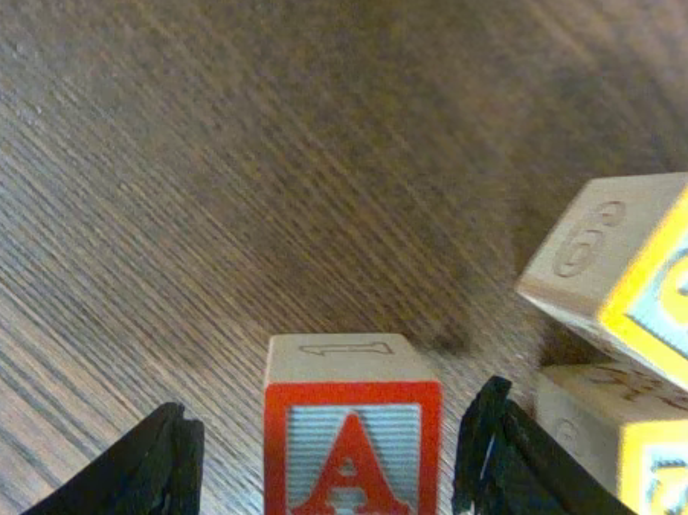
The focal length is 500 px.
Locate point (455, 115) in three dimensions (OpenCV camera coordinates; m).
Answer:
(0.025, -0.032, 0.113)

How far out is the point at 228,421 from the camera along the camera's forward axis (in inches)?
4.48

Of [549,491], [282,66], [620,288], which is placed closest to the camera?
[549,491]

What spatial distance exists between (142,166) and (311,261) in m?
0.043

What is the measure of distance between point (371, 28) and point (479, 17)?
0.98 inches

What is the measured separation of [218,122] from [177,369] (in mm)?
57

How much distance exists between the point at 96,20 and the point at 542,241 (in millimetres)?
111

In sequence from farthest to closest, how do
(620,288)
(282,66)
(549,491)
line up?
(282,66), (620,288), (549,491)

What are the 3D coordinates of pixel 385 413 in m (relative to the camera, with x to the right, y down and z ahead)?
(0.006, 0.024, 0.078)

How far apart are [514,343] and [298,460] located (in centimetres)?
6.5

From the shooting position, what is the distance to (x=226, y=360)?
0.369 feet

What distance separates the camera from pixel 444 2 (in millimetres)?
112

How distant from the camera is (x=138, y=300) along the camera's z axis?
0.109m

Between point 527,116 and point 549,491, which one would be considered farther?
point 527,116

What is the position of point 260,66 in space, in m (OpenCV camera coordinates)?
(-0.019, -0.042, 0.107)

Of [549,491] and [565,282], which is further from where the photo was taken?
[565,282]

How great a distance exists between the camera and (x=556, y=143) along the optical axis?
0.383 feet

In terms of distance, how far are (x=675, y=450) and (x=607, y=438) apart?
1.0 centimetres

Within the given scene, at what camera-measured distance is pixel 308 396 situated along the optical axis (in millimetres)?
77

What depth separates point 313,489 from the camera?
0.077m

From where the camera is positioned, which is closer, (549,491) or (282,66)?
(549,491)

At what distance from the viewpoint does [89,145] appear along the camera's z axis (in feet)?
0.342

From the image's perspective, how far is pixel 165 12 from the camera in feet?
0.340
